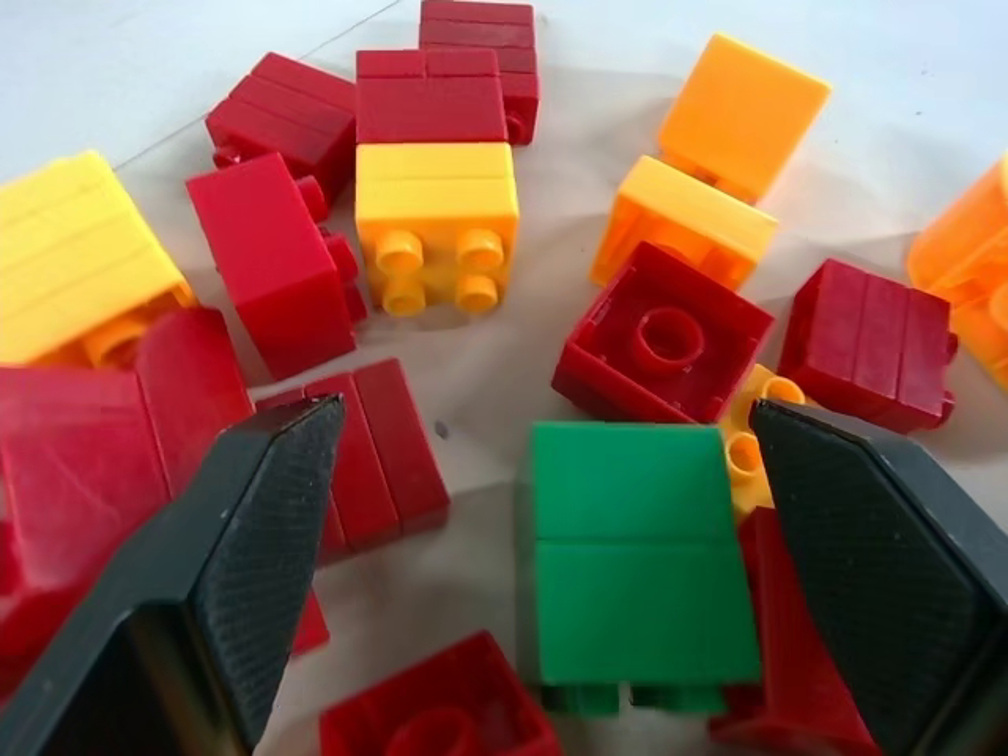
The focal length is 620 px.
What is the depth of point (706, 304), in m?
0.131
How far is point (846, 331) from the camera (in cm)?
13.3
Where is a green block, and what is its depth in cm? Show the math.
Location: (632, 574)
Edge pixels: (637, 426), (637, 696)
Apparent size = 696 − 426 = 270 px
Physical size ≈ 4.2 cm
Depth = focal length × physical size ÷ apparent size = 620 × 4.2 ÷ 270 = 9.6 cm
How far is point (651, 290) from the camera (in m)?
0.136
